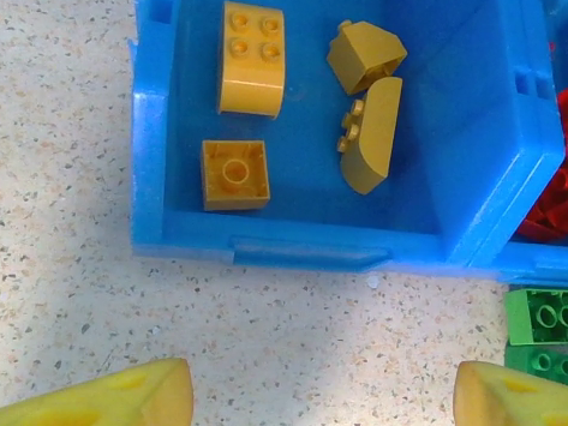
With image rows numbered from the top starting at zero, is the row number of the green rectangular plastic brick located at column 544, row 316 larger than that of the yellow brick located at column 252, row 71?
yes

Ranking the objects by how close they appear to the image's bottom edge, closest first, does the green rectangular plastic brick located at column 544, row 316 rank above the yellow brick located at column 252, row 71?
yes

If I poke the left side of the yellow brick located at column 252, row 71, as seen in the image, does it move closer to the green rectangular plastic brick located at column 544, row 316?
yes

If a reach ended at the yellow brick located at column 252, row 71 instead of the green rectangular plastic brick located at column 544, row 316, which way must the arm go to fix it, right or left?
right

